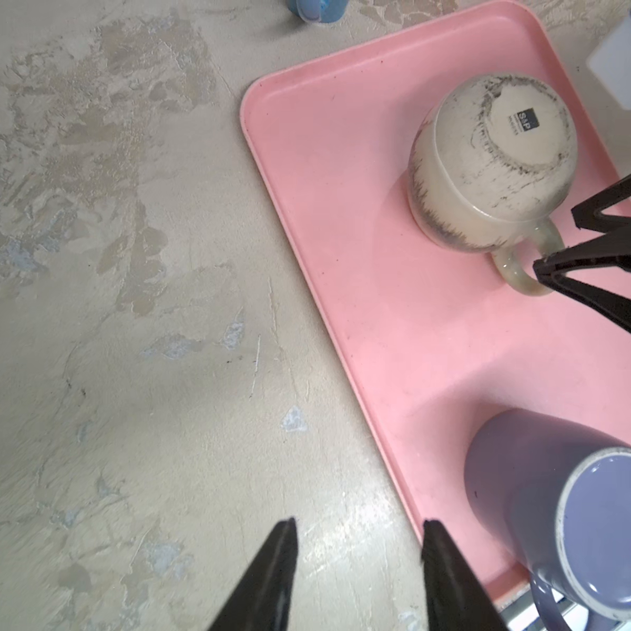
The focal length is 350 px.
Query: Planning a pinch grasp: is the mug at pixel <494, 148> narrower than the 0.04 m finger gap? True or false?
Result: False.
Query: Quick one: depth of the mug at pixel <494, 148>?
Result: 0.194 m.
